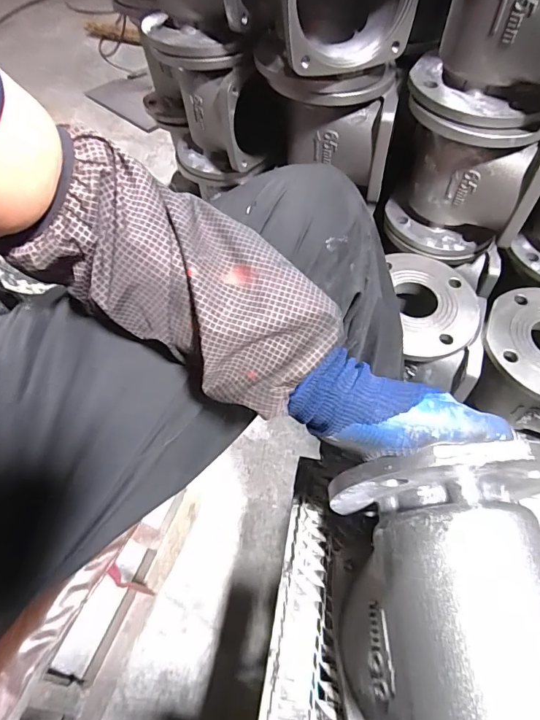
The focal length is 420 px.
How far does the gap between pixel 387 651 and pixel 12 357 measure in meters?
0.33

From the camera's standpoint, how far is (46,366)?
31.2cm

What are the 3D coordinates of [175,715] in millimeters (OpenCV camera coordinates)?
(-105, 403, 541)

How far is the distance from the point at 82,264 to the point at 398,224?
502mm

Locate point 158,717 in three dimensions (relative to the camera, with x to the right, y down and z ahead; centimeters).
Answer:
(-12.4, 40.5, 54.2)

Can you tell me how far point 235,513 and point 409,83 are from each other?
625 mm

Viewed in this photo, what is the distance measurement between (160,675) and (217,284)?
1.717 feet

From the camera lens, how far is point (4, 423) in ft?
0.98

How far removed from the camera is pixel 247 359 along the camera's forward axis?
277mm

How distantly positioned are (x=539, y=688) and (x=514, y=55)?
0.53 meters

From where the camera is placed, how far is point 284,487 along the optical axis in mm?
652

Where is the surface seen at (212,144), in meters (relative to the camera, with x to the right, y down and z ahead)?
(-0.096, -0.367, 0.687)

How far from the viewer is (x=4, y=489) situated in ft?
0.94

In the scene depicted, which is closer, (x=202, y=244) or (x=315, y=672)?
(x=202, y=244)

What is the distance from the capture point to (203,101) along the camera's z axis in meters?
0.62

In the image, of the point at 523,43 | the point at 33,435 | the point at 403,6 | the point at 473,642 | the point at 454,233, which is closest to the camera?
the point at 473,642

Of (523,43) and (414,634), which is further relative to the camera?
(523,43)

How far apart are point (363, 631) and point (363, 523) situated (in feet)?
0.36

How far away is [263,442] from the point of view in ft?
2.27

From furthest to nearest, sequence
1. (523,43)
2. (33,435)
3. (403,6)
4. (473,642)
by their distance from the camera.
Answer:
(403,6) > (523,43) > (33,435) > (473,642)

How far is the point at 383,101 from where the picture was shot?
1.660ft

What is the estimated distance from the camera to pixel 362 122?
52.4 centimetres
